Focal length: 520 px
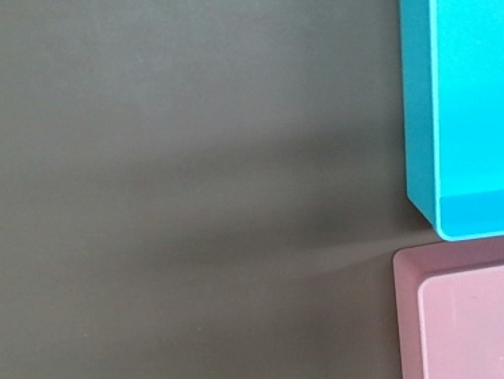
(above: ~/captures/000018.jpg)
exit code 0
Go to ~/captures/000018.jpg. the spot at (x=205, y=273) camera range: 55.5 centimeters
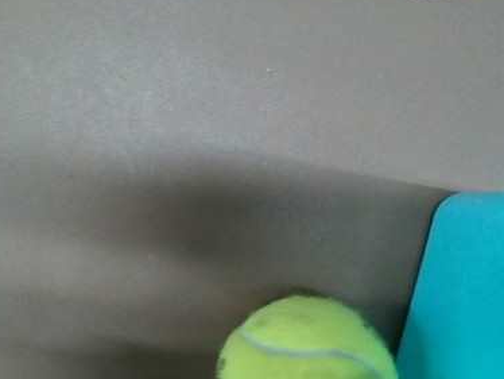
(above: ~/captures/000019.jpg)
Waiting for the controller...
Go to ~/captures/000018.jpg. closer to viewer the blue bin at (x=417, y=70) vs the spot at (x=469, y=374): the blue bin at (x=417, y=70)
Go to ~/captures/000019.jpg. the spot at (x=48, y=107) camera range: 20.5 centimeters
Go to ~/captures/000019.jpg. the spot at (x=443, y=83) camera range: 22.5 centimeters
